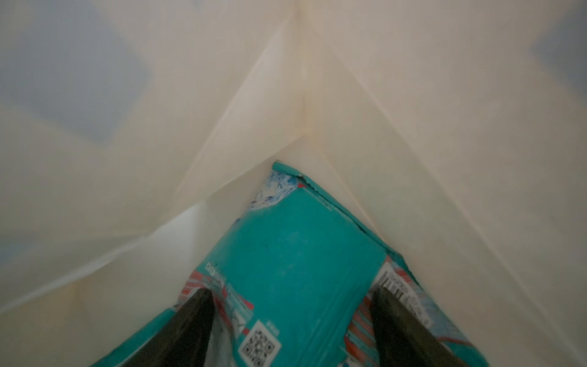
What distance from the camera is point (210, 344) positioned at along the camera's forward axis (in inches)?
3.61

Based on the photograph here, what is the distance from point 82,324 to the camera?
102 mm

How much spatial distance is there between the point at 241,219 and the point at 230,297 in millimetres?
34

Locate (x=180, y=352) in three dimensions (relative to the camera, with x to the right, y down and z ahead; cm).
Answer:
(-3.7, 5.3, 6.9)

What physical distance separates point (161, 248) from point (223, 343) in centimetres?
5.8

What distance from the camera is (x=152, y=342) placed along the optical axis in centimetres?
6.4

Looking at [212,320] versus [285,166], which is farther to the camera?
[285,166]

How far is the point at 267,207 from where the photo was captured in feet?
0.36

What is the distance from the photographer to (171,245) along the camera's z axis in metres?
0.11

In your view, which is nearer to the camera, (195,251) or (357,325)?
(357,325)

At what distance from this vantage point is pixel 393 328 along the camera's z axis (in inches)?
2.98

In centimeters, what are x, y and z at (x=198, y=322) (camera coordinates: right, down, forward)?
(-3.6, 5.1, 8.1)

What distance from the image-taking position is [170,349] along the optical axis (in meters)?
0.06

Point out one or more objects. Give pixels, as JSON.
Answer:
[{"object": "teal packet", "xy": [296, 241]}]

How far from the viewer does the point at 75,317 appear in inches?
4.05

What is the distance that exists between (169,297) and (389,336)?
0.11 meters

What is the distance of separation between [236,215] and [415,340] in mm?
94
